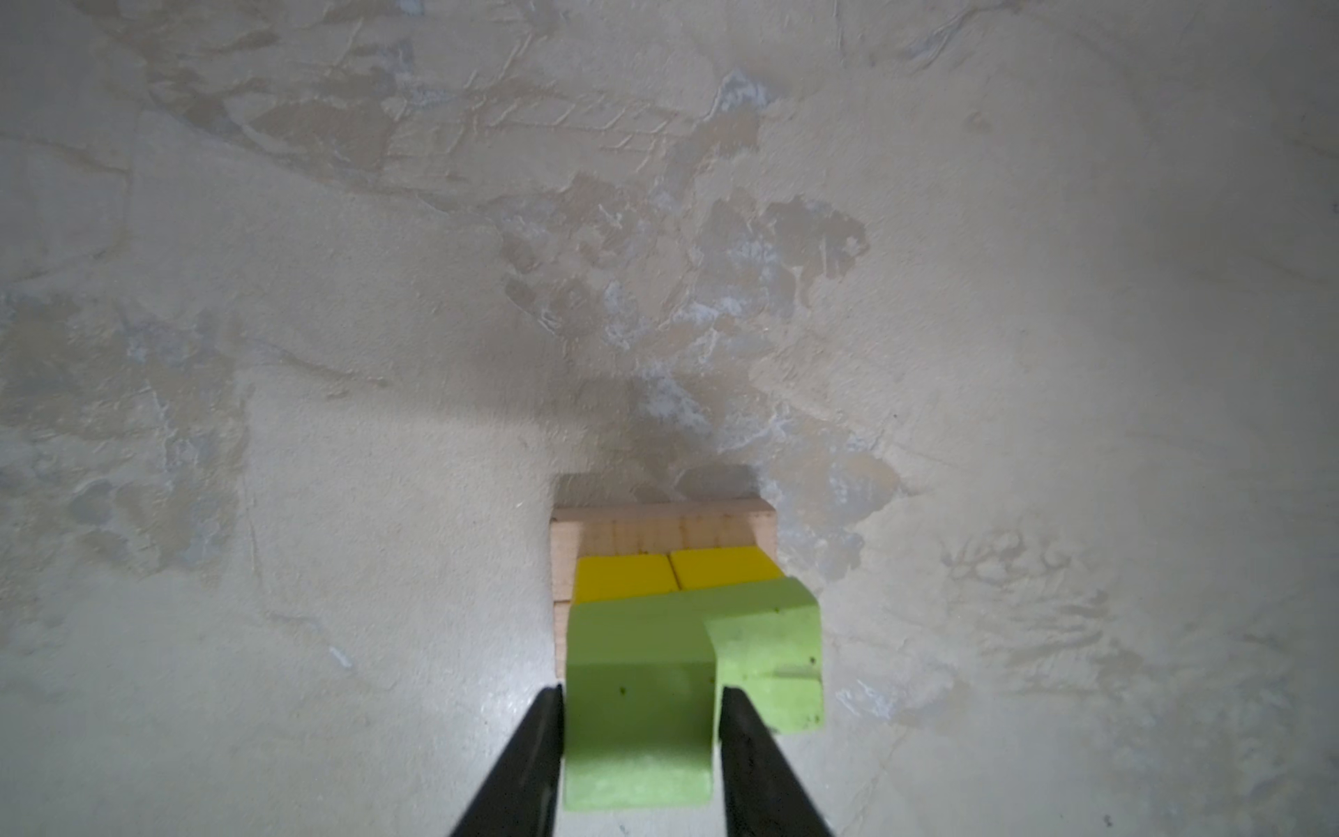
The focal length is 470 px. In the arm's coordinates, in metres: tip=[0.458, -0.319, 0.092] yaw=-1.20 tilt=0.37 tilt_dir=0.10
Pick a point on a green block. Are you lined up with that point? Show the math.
Green block: at (644, 690)
Where the gripper would land: (639, 675)
Error right in the picture ≈ 0.000 m
Error up in the picture ≈ -0.001 m
Picture right, in the arm's axes = (cos(yaw), sin(yaw)) = (cos(-1.20), sin(-1.20)) = (0.362, -0.932)
Picture up, in the arm's axes = (-sin(yaw), cos(yaw)) = (0.932, 0.362)
Move = error right · picture right + error up · picture up = 0.000 · (0.362, -0.932) + (-0.001) · (0.932, 0.362) = (-0.001, 0.000) m
New position = tip + move = (0.458, -0.319) + (-0.001, 0.000) = (0.457, -0.319) m
Length of the move = √((-0.001)² + 0.000²) = 0.001 m
Lined up (within 0.02 m)? 0.001 < 0.02, so yes
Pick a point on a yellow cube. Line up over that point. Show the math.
Yellow cube: at (732, 565)
Where the gripper would land: (639, 675)
Error right in the picture ≈ 0.031 m
Error up in the picture ≈ 0.001 m
Picture right, in the arm's axes = (cos(yaw), sin(yaw)) = (cos(-1.20), sin(-1.20)) = (0.362, -0.932)
Picture up, in the arm's axes = (-sin(yaw), cos(yaw)) = (0.932, 0.362)
Move = error right · picture right + error up · picture up = 0.031 · (0.362, -0.932) + 0.001 · (0.932, 0.362) = (0.012, -0.029) m
New position = tip + move = (0.458, -0.319) + (0.012, -0.029) = (0.470, -0.348) m
Length of the move = √(0.012² + (-0.029)²) = 0.031 m
Already lined up (within 0.02 m)? 0.031 ≥ 0.02, so no
